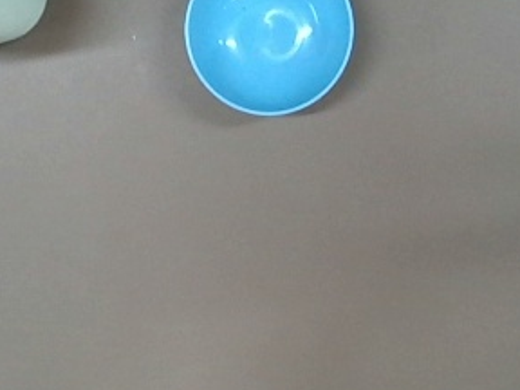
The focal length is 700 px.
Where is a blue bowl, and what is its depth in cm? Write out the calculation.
Location: (269, 11)
Endpoints: (186, 29), (352, 29)
Size in the image = 352 - 186 = 166 px
Actual size ≈ 13.7 cm
Depth = focal length * actual size / size in the image = 700 * 13.7 / 166 = 57.8 cm
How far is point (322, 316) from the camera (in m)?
0.66
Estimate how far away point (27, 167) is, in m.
0.64
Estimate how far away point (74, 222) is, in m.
0.65
